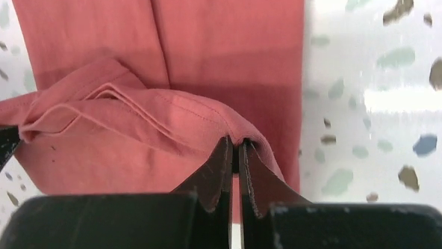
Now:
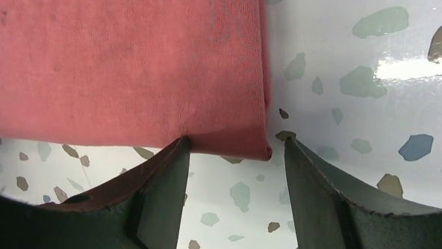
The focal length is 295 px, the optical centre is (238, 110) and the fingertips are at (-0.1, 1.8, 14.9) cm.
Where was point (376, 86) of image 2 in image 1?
[394, 102]
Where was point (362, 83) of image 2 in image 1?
[384, 100]
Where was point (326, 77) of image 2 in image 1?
[358, 96]
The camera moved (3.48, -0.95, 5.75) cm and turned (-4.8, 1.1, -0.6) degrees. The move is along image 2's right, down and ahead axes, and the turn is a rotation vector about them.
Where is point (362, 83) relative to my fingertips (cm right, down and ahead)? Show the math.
Same point in image 1: (384, 100)
Lens distortion: small
Without the rotation = (384, 100) rotated by (4.8, -1.1, 0.6) degrees = (378, 77)
Shift in x = 378 - 362 = 16 px
Pixels from centre = 378 - 238 = 140 px
Depth = (focal length * move right - pixels from centre * move ahead) / shift = (295 * 3.48 - 140 * 5.75) / 16 = (1026.6 - 805) / 16 = 221.6 / 16 = 13.8 cm
Right of the camera = (x - centre x) * depth / focal length = (362 - 238) * 13.8 / 295 = 5.8 cm
Down from the camera = (y - centre y) * depth / focal length = (83 - 110) * 13.8 / 295 = -1.3 cm
From the fingertips = (right, down, depth) - fingertips = (5.8, -1.3, 13.8) - (-0.1, 1.8, 14.9) = (5.9, -3.1, -1.1) cm
Between the fingers? no
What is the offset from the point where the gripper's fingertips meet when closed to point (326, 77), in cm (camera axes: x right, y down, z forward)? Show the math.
Same point in image 1: (358, 96)
Lens distortion: small
Without the rotation = (358, 96) rotated by (4.8, -1.1, 0.6) degrees = (353, 73)
Shift in x = 353 - 326 = 27 px
Pixels from centre = 353 - 238 = 115 px
Depth = (focal length * move right - pixels from centre * move ahead) / shift = (295 * 3.48 - 115 * 5.75) / 27 = (1026.6 - 661.25) / 27 = 365.35 / 27 = 13.5 cm
Right of the camera = (x - centre x) * depth / focal length = (326 - 238) * 13.5 / 295 = 4.0 cm
Down from the camera = (y - centre y) * depth / focal length = (77 - 110) * 13.5 / 295 = -1.5 cm
From the fingertips = (right, down, depth) - fingertips = (4.0, -1.5, 13.5) - (-0.1, 1.8, 14.9) = (4.1, -3.3, -1.4) cm
Between the fingers? no
